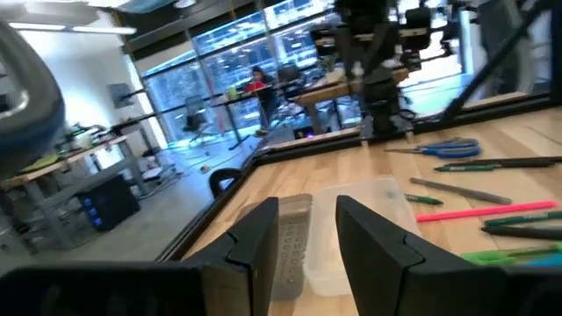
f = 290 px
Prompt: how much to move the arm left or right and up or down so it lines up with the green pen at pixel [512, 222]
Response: Right: 26.0 cm and down: 12.6 cm.

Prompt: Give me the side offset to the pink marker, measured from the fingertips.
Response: Right: 30.6 cm.

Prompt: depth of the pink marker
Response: ~34.3 cm.

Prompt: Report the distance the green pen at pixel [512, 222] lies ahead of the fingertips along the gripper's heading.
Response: ~19.2 cm.

